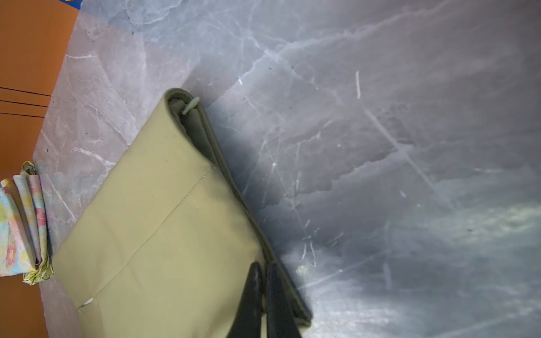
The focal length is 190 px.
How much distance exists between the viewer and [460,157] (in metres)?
0.073

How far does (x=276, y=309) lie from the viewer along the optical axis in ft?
0.214

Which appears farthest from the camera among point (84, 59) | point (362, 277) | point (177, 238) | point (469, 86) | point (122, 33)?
point (84, 59)

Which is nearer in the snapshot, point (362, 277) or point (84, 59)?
point (362, 277)

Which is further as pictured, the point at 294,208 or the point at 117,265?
the point at 117,265

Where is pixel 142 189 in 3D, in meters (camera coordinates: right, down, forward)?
(-0.095, 0.018, 0.148)

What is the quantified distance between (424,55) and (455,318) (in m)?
0.100

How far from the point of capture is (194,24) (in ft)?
0.471

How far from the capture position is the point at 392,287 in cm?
8.7

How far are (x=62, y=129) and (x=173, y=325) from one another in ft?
1.228

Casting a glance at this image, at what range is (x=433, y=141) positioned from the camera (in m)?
0.077

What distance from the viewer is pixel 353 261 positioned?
9.5cm

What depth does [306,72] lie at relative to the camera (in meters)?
0.102

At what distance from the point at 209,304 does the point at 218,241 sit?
47 millimetres

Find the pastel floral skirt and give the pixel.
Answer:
(18, 228)

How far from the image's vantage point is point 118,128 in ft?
0.715

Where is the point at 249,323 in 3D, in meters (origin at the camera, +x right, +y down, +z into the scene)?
(-0.005, 0.047, 0.060)

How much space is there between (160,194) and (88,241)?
0.163 metres
